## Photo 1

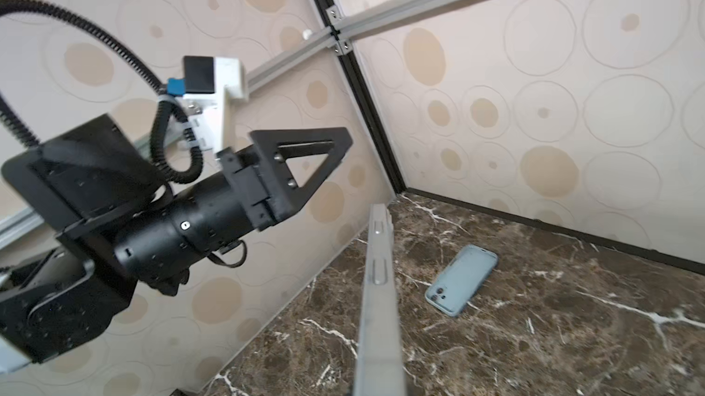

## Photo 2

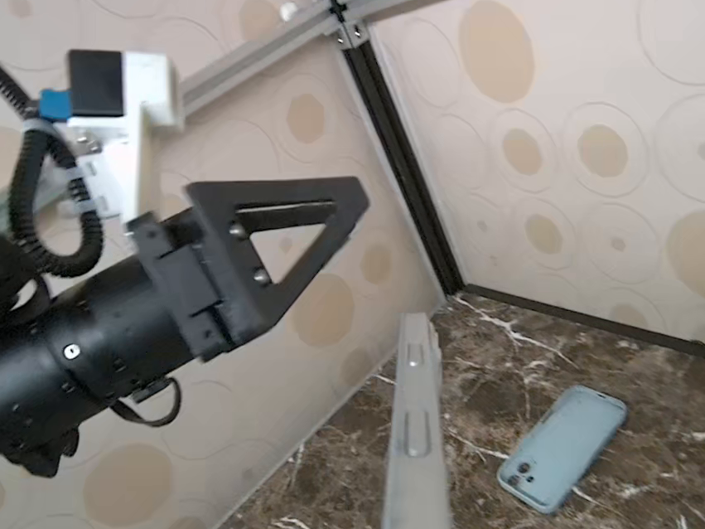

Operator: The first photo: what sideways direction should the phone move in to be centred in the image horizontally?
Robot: left
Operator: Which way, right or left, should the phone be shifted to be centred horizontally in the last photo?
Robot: left
